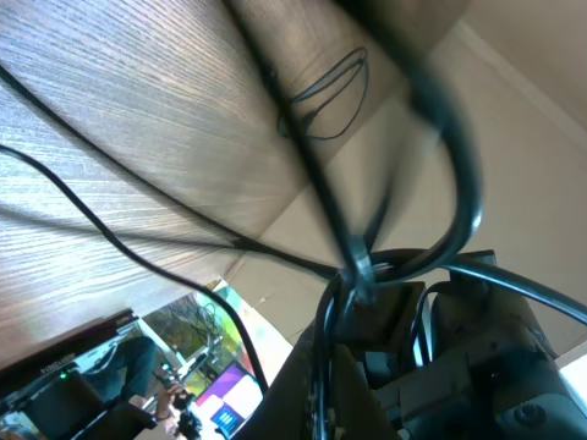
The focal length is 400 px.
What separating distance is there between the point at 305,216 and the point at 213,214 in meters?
0.390

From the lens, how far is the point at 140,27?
0.716 ft

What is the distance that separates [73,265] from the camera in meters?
0.368

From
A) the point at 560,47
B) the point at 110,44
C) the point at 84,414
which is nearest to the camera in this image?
the point at 110,44

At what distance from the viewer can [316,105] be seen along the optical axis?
0.504 metres

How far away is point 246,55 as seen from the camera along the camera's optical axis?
31.5cm

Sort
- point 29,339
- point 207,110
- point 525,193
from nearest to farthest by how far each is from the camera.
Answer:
point 207,110
point 29,339
point 525,193

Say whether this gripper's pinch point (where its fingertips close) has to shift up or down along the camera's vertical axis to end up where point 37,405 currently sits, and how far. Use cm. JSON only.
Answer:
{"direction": "down", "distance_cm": 16.7}

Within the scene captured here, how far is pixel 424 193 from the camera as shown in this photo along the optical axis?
2.701 feet

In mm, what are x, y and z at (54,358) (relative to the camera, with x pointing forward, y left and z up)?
(471, 272, -159)

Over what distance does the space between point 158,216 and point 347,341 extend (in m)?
0.282

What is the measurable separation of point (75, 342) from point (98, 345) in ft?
0.095

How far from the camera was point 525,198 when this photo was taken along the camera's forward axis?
30.55 inches

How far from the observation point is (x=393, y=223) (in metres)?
0.845

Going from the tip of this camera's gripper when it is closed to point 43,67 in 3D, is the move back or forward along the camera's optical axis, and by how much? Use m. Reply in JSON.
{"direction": "forward", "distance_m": 0.101}

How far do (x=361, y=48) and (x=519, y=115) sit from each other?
489 millimetres

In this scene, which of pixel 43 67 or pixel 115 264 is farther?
pixel 115 264

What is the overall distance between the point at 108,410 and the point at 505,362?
49.1 centimetres

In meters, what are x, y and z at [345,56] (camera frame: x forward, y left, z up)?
(0.437, -0.058, 0.181)

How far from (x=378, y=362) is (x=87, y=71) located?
0.212 m

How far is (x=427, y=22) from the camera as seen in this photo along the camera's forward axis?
0.616m

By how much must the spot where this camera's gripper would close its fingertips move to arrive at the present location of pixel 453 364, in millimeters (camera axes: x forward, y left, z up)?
(28, -44, -12)

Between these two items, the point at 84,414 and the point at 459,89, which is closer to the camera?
the point at 84,414

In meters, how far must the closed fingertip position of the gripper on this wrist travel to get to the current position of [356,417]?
0.036

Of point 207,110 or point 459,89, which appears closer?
point 207,110

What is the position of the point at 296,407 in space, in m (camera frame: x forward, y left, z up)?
(0.063, -0.001, -0.030)

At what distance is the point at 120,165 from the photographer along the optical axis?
0.995 feet
